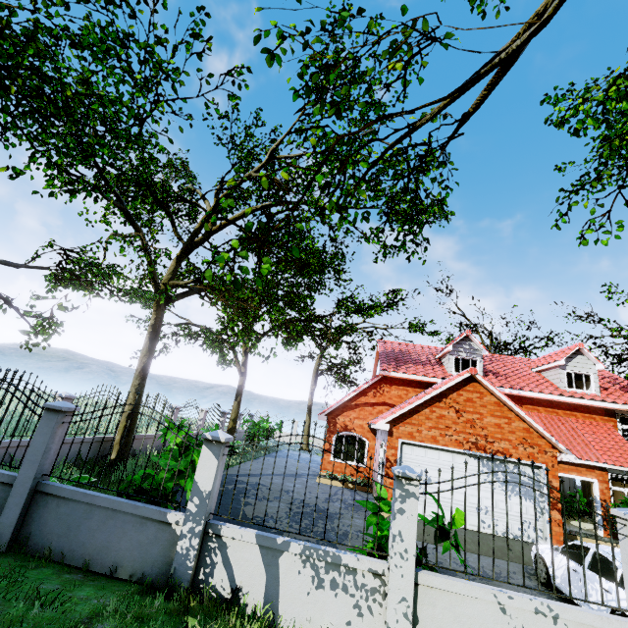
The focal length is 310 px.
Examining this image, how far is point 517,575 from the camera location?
8.54m

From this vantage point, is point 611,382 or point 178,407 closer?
point 178,407

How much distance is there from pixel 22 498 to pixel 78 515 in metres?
1.07

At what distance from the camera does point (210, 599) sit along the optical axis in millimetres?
4824

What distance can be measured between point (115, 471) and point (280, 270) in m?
10.1

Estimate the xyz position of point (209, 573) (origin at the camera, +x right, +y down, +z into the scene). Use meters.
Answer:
(-1.64, 4.08, 4.94)

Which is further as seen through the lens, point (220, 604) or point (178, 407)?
point (178, 407)

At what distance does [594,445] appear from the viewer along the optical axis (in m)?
15.1

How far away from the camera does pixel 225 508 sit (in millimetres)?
9859

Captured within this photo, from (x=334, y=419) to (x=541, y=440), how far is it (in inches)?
394

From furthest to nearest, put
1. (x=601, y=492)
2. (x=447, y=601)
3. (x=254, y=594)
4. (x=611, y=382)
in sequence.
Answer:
(x=611, y=382) > (x=601, y=492) > (x=254, y=594) > (x=447, y=601)

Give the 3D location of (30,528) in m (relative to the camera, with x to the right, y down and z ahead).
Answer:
(-4.92, 3.73, 5.46)

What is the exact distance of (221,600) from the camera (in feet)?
15.8

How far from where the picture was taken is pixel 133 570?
5.07 meters

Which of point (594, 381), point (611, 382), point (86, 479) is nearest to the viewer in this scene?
point (86, 479)

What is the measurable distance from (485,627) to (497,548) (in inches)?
292

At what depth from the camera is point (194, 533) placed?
16.5ft

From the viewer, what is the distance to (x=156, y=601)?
13.8 feet

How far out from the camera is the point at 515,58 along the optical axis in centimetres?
385

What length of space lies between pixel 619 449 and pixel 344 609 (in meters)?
17.6

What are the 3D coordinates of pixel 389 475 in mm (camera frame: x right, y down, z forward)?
(2820, 6064, 11797)

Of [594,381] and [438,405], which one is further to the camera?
[594,381]

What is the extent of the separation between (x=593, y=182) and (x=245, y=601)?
9.57m
